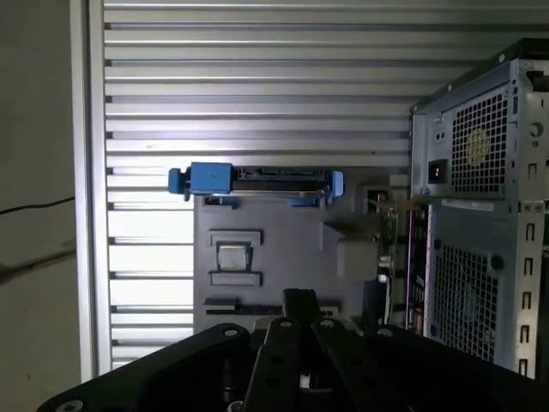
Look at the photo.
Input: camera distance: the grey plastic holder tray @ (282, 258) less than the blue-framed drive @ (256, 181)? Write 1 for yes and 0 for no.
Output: 0
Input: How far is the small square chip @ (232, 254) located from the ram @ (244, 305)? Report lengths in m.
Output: 0.061 m
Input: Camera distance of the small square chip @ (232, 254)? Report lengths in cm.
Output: 36.6 cm
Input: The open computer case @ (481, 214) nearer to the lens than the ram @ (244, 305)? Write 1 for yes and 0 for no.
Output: 1
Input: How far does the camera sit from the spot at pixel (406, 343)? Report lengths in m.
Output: 0.107 m
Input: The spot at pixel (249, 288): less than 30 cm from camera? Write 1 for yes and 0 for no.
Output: 0
